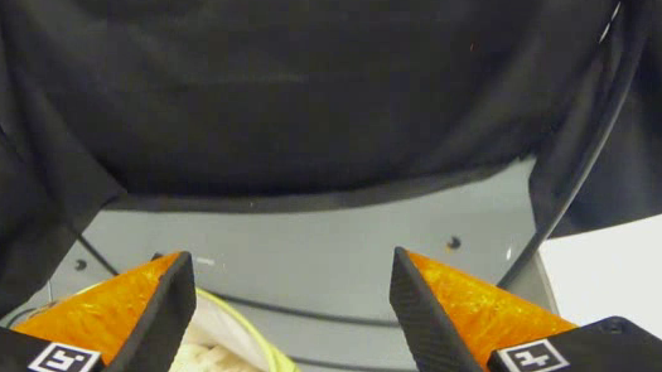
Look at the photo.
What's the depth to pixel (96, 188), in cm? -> Approximately 125 centimeters
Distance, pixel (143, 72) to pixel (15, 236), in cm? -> Approximately 77 centimeters
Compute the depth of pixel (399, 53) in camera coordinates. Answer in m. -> Approximately 0.94 meters
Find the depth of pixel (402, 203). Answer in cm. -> Approximately 132 centimeters
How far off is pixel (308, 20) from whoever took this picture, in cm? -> Approximately 86 centimeters
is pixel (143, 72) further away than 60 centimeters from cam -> Yes
